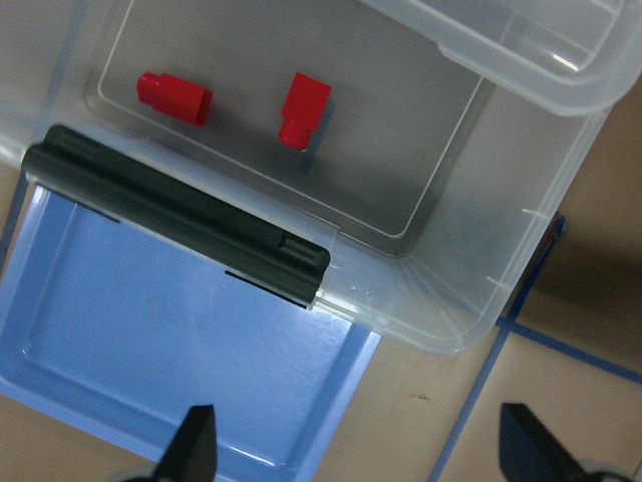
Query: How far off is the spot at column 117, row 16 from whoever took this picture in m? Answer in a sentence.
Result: It's about 0.404 m away.
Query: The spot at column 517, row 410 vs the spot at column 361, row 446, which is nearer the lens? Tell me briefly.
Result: the spot at column 517, row 410
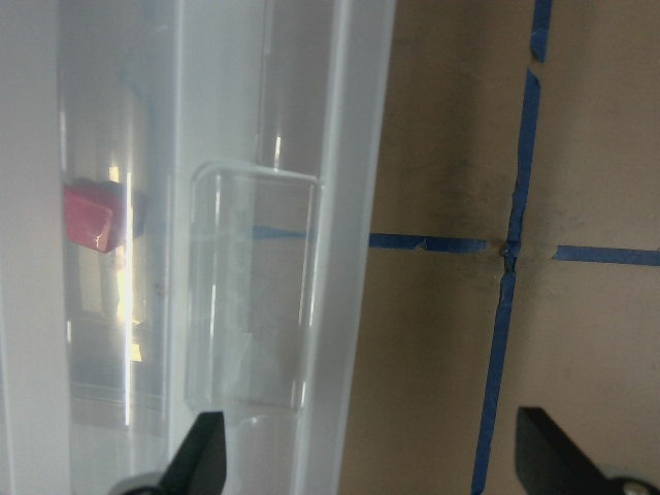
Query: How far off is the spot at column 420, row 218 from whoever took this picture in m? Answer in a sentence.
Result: It's about 0.320 m away.
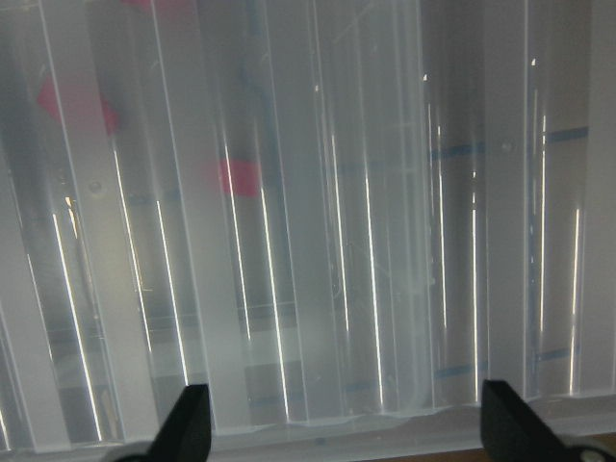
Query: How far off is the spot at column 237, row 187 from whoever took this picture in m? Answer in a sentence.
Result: It's about 0.434 m away.
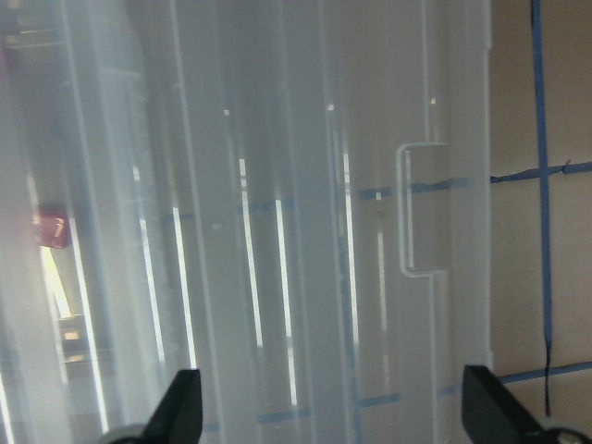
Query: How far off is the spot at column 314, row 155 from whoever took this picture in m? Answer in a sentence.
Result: It's about 0.447 m away.
